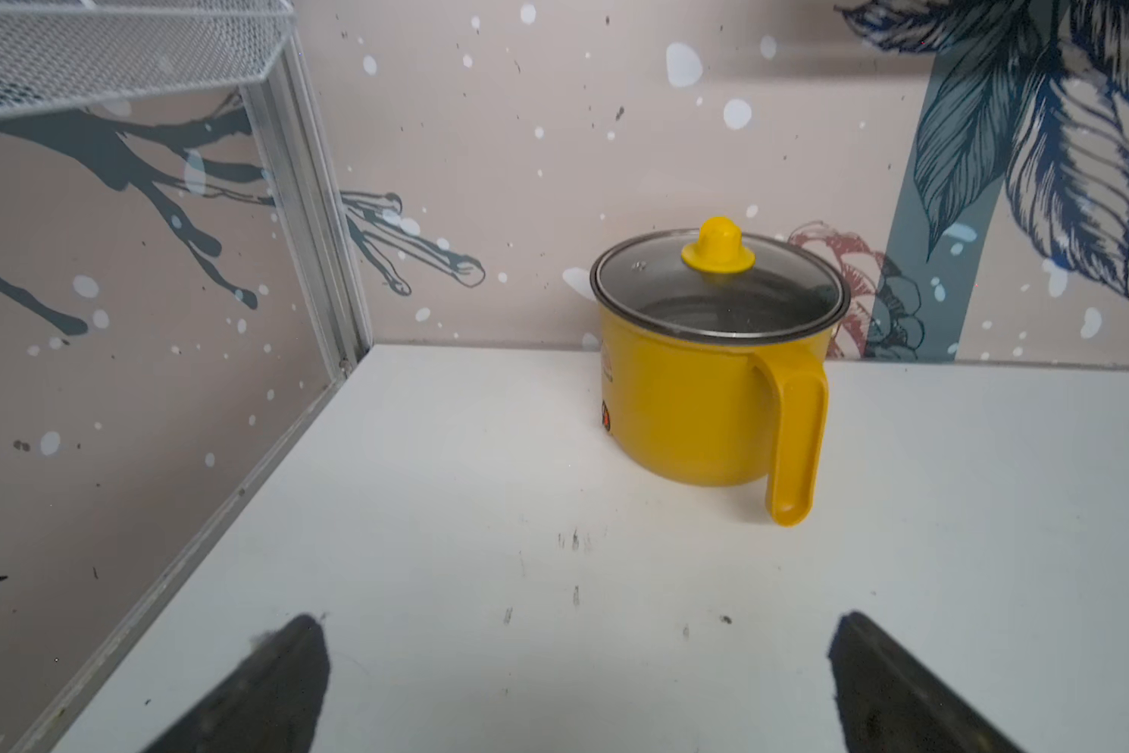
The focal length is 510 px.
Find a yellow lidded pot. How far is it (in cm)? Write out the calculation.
Location: (702, 391)
Endpoints: (683, 482), (732, 224)
Size in the image = √((732 − 683)² + (482 − 224)²) = 263 px
True size ≈ 16.6 cm
Distance = focal length × true size / size in the image = 510 × 16.6 / 263 = 32.2 cm
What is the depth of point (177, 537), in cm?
38.5
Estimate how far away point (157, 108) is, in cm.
35.9
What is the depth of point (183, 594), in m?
0.306
